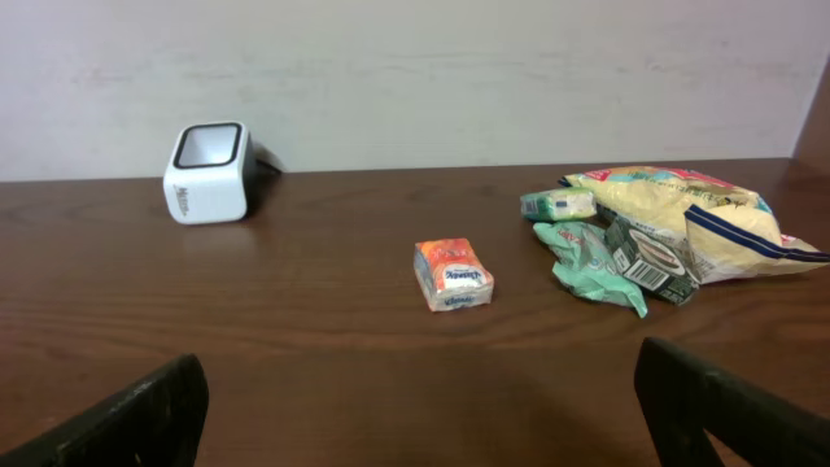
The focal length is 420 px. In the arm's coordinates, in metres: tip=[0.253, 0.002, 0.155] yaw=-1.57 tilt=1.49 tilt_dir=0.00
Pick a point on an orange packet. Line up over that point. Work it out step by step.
Orange packet: pixel (453, 275)
Where the gripper would land: below the image
Offset right in the image ≈ 0.029 m
Offset up in the image ≈ 0.225 m
Image right, in the arm's axes = (cos(yaw), sin(yaw)) = (cos(-1.57), sin(-1.57)) = (0.001, -1.000)
Image up, in the arm's axes = (-sin(yaw), cos(yaw)) = (1.000, 0.001)
Move = offset right × image right + offset up × image up = 0.029 × (0.001, -1.000) + 0.225 × (1.000, 0.001) = (0.225, -0.029) m
New position = tip + move = (0.253, 0.002) + (0.225, -0.029) = (0.478, -0.027) m
Length of the move = √(0.225² + (-0.029)²) = 0.227 m
Already lined up (within 0.02 m)? 0.227 ≥ 0.02, so no
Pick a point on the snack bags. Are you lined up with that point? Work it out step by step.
Snack bags: pixel (662, 227)
Where the gripper would land: below the image
Offset right in the image ≈ 0.229 m
Offset up in the image ≈ 0.280 m
Image right, in the arm's axes = (cos(yaw), sin(yaw)) = (cos(-1.57), sin(-1.57)) = (0.001, -1.000)
Image up, in the arm's axes = (-sin(yaw), cos(yaw)) = (1.000, 0.001)
Move = offset right × image right + offset up × image up = 0.229 × (0.001, -1.000) + 0.280 × (1.000, 0.001) = (0.280, -0.229) m
New position = tip + move = (0.253, 0.002) + (0.280, -0.229) = (0.533, -0.227) m
Length of the move = √(0.280² + (-0.229)²) = 0.362 m
Lined up (within 0.02 m)? 0.362 ≥ 0.02, so no
